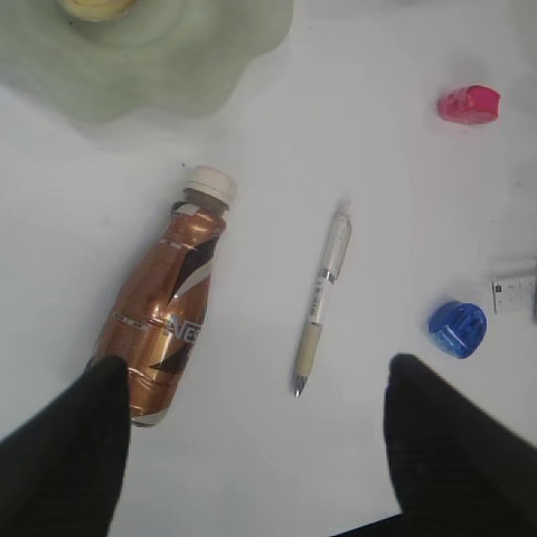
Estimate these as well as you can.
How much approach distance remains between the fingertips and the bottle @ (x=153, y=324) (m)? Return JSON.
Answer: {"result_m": 0.187}
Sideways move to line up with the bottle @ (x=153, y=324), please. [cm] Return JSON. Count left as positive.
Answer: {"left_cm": 5.9}
